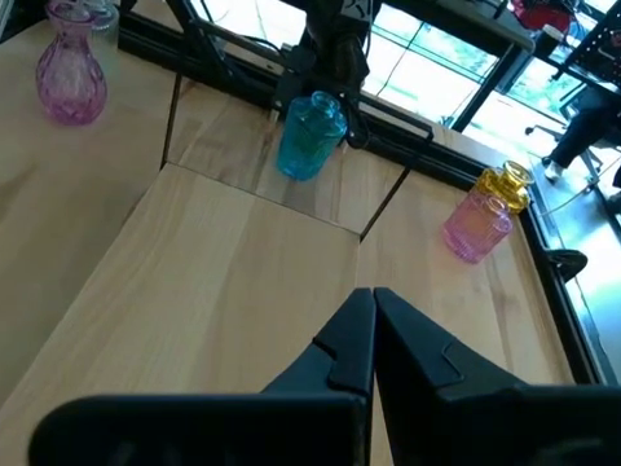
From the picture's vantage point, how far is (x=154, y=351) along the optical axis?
27.7 centimetres

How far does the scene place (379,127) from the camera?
65.1 centimetres

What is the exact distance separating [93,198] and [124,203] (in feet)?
0.085

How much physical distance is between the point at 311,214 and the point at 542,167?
317.7cm

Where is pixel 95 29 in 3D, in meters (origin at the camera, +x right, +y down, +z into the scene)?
(-0.195, -0.185, 0.393)

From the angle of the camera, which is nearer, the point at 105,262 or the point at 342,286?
the point at 105,262

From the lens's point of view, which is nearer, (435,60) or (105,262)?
(105,262)

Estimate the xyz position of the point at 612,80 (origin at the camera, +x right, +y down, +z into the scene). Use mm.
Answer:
(1519, -765, 2024)

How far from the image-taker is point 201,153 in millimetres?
488

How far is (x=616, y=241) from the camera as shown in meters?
2.735

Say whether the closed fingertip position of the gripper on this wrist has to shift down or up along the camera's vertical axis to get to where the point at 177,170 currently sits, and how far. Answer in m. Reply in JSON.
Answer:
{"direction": "up", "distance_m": 0.076}

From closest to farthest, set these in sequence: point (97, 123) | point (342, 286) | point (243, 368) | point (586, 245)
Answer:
1. point (243, 368)
2. point (342, 286)
3. point (97, 123)
4. point (586, 245)

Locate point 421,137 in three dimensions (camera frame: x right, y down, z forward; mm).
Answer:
(180, -154, 678)

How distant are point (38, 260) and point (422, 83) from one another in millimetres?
3175

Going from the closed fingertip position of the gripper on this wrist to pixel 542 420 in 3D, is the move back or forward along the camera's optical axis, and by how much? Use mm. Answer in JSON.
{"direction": "back", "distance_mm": 74}

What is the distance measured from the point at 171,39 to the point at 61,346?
47.5 centimetres

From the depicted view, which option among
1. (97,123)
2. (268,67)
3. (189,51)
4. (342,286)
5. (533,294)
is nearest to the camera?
(342,286)

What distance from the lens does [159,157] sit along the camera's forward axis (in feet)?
1.509

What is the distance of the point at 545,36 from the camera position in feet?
6.640

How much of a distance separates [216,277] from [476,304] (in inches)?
12.45

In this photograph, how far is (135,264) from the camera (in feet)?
1.025

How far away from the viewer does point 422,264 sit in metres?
0.502

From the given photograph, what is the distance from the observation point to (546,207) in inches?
105.68

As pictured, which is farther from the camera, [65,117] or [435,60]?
[435,60]

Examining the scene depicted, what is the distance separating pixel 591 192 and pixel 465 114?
131.8cm

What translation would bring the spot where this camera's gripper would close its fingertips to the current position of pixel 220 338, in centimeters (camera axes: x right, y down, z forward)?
(-7.9, 5.5, 19.1)

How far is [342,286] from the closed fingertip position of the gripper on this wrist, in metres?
0.265
